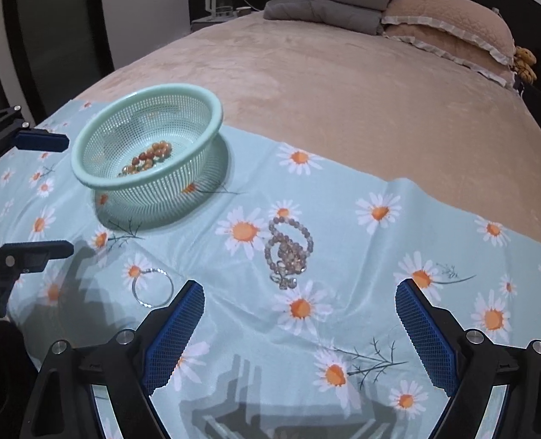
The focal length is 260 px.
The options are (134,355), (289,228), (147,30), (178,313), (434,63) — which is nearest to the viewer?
(134,355)

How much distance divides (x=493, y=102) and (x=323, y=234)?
0.805 m

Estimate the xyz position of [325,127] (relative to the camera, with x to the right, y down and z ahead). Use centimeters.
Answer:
(8.6, -14.9, 39.8)

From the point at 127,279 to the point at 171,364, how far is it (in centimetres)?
20.9

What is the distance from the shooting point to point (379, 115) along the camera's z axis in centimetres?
42.9

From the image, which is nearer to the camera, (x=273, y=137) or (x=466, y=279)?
(x=466, y=279)

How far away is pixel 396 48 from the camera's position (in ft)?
2.589

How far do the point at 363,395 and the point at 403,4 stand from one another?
4.582ft

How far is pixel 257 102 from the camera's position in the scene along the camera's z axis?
44.5 cm

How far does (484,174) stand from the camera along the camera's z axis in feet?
1.099

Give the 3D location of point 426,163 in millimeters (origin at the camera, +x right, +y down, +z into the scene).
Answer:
(238, -86, 348)

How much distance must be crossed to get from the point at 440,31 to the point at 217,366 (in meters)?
1.382

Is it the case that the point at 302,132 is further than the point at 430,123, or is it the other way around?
the point at 430,123

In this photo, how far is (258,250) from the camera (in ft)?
0.895

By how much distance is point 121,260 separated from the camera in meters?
0.264

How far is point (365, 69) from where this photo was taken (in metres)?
0.582

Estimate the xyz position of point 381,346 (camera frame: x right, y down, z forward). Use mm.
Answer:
(99, 119, 206)

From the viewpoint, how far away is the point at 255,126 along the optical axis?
1.298 ft

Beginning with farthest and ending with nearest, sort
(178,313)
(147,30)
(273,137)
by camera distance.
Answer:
1. (147,30)
2. (273,137)
3. (178,313)

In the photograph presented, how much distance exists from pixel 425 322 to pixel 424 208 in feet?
0.833

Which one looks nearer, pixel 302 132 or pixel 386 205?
pixel 386 205

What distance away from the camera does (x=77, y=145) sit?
0.874 ft

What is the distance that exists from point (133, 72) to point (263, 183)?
2.175ft
